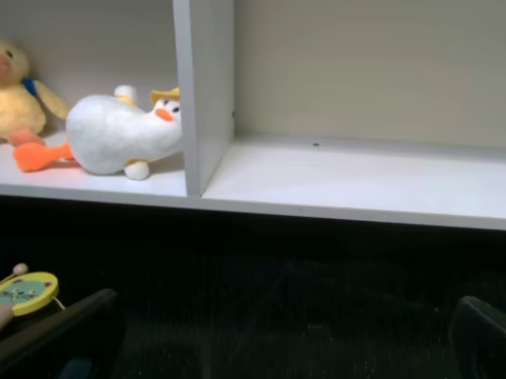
The arm's lateral step to align the jaws with the duck at pixel x=10, y=116 is 313mm to the left.
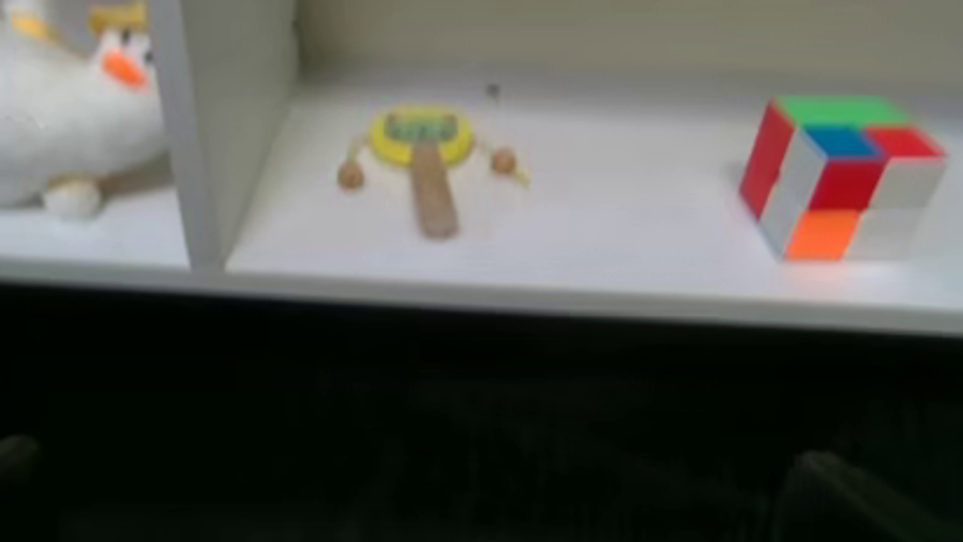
The arm's lateral step to align the jaws with the colour cube is 156mm to the right.
